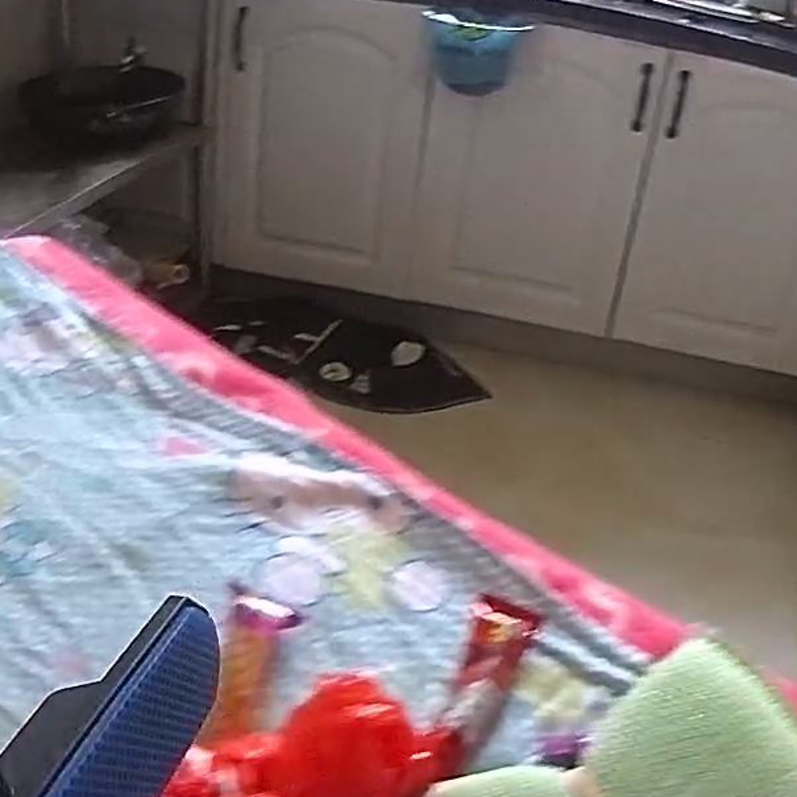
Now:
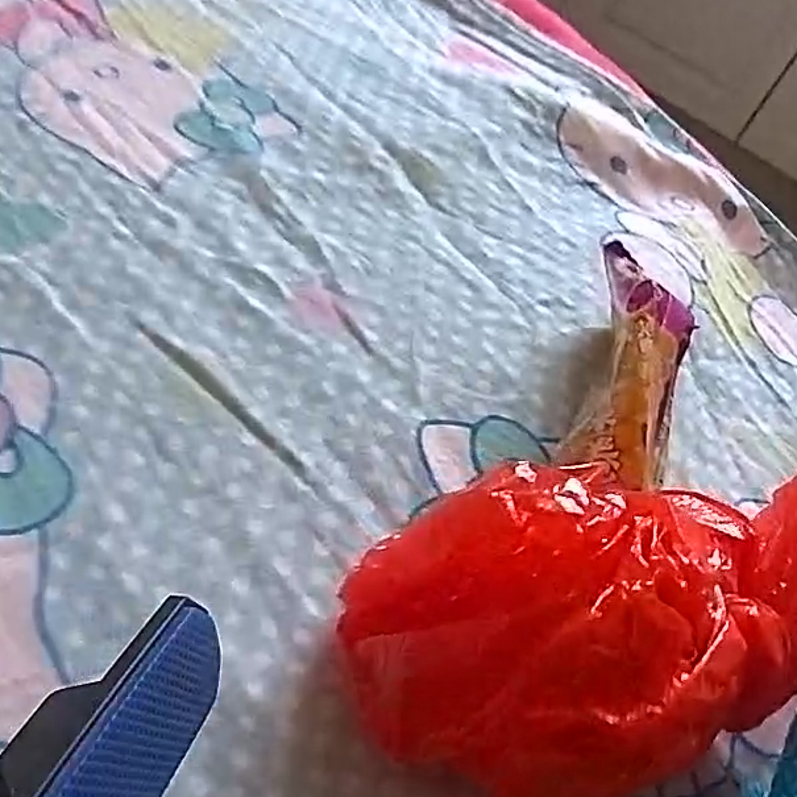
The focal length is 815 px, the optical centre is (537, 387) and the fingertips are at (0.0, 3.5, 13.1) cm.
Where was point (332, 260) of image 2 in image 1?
[78, 632]
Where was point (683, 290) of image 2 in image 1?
[312, 589]
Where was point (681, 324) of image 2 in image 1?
[277, 625]
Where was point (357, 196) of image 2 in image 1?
[92, 586]
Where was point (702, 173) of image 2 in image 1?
[348, 482]
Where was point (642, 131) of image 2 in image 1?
[301, 465]
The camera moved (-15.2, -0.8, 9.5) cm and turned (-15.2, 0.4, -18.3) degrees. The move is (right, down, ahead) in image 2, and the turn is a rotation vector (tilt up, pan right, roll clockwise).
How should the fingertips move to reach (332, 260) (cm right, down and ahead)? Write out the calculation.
Match in image 1: (78, 632)
Lens distortion: too large to triangulate
Estimated depth ≈ 20.2 cm
Right of the camera ≈ -5.2 cm
Down from the camera ≈ -3.3 cm
From the fingertips = (right, down, depth) - fingertips = (-5.2, -3.3, 20.2) - (0.0, 3.5, 13.1) = (-5.2, -6.8, 7.1) cm
Would closing now pinch that exact spot? no
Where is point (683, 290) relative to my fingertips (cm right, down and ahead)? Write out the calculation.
Match in image 1: (312, 589)
Lens distortion: small
Without the rotation = (312, 589) rotated by (15.2, -0.4, 18.3) degrees = (293, 293)
Parallax in x = 293 - 683 = -390 px
Pixels from centre = 293 - 537 = -244 px
Depth = (focal length · move right - pixels from centre · move ahead) / parallax = (815 · (-15.2) - (-244) · 9.5) / (-390) = (-12388 - (-2318)) / (-390) = -10070 / (-390) = 25.8 cm
Right of the camera = (x - centre x) · depth / focal length = (683 - 537) · 25.8 / 815 = 4.6 cm
Down from the camera = (y - centre y) · depth / focal length = (290 - 387) · 25.8 / 815 = -3.1 cm
From the fingertips = (right, down, depth) - fingertips = (4.6, -3.1, 25.8) - (0.0, 3.5, 13.1) = (4.6, -6.6, 12.7) cm
Would closing now pinch that exact spot? no
